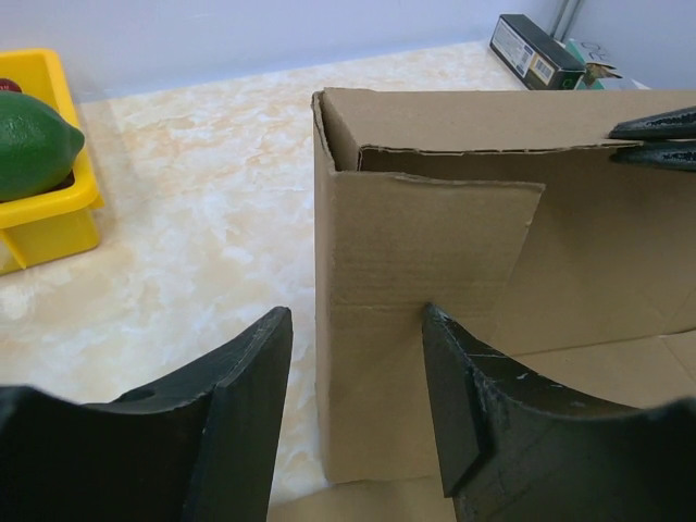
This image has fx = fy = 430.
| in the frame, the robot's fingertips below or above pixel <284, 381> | above |
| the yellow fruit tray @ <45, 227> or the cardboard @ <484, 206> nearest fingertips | cardboard |
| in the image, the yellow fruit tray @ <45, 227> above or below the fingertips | above |
